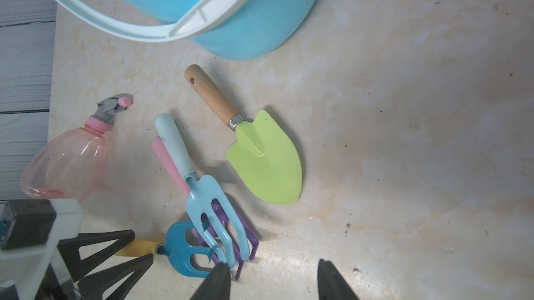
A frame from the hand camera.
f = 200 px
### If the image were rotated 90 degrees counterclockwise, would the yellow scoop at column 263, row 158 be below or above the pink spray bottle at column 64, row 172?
Above.

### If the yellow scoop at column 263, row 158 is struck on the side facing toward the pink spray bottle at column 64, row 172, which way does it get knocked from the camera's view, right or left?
Right.

